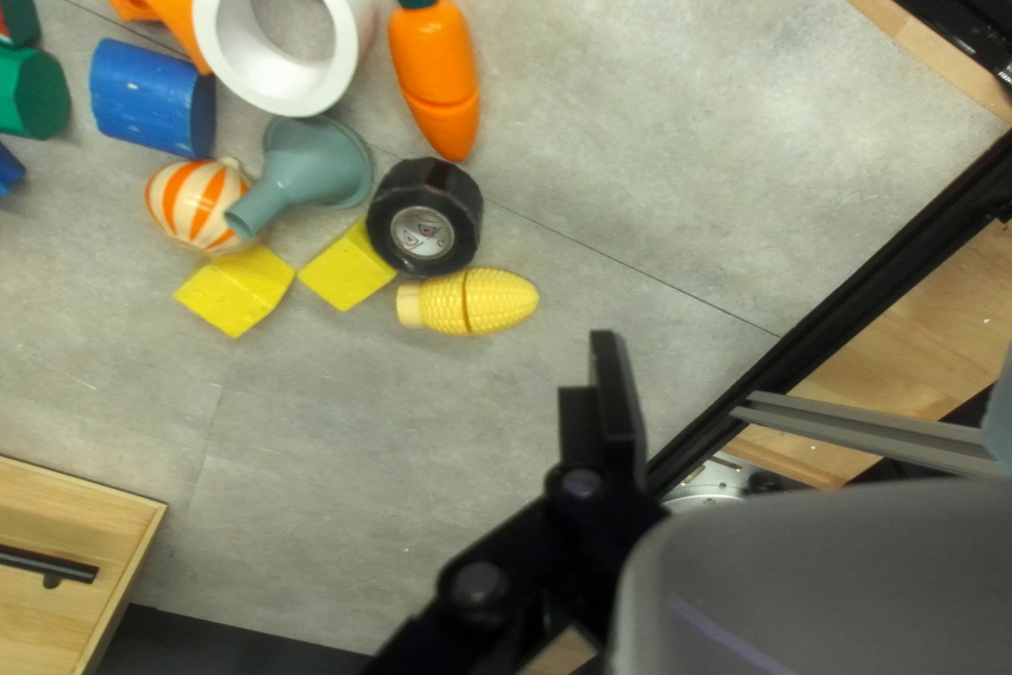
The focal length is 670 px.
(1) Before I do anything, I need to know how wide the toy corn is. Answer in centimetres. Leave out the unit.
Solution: 3.6
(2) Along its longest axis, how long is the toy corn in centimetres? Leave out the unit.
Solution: 7.9
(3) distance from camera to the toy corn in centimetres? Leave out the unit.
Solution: 36.2
